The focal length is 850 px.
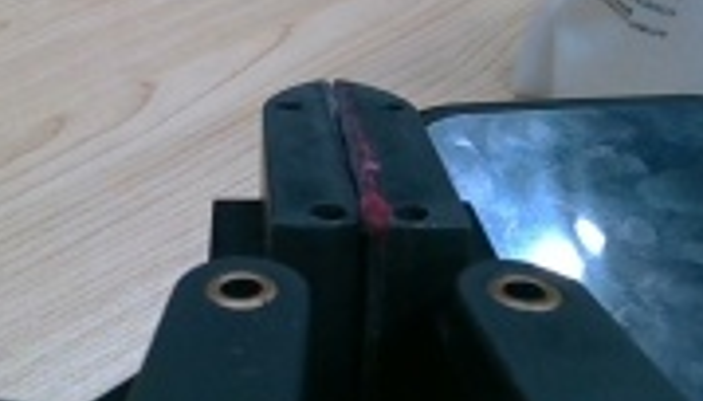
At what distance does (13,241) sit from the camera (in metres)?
0.22

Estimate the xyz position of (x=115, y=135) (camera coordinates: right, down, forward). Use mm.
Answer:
(-72, -20, 253)

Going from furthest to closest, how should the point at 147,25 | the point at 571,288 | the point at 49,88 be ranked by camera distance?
the point at 147,25 → the point at 49,88 → the point at 571,288

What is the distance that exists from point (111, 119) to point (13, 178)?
1.51 inches

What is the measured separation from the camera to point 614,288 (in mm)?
100

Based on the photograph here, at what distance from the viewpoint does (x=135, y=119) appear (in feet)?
0.85

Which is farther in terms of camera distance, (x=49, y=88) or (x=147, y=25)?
(x=147, y=25)

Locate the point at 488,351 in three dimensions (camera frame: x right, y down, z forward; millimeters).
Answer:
(10, 11, 69)

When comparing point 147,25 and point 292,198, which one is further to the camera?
point 147,25

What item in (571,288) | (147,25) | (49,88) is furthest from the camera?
(147,25)

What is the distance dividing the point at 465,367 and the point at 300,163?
0.099 feet

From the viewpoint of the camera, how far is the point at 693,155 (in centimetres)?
12.3

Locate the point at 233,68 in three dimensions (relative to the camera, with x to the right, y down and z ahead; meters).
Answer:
(-0.041, -0.045, 0.288)

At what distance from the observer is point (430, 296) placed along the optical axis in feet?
0.27

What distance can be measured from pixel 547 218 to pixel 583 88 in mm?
173

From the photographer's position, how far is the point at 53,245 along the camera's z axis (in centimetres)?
21.8

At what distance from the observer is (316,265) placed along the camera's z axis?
8.2 centimetres

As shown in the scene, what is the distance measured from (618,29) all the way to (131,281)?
15.2 cm

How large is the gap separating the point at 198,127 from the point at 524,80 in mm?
118

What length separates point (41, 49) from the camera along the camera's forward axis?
27.6cm

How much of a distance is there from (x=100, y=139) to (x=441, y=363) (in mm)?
188

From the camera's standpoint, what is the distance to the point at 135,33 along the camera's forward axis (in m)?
0.29

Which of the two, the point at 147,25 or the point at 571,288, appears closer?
the point at 571,288
